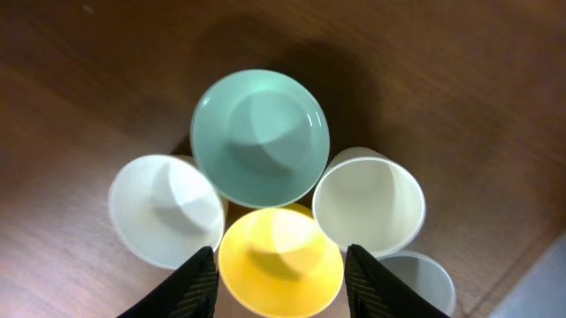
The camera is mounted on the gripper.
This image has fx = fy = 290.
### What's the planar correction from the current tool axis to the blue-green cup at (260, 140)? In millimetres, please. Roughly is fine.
left 24 millimetres / down 39 millimetres

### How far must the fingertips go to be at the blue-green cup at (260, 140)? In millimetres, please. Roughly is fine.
roughly 208 millimetres

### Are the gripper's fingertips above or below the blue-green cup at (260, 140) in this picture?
below

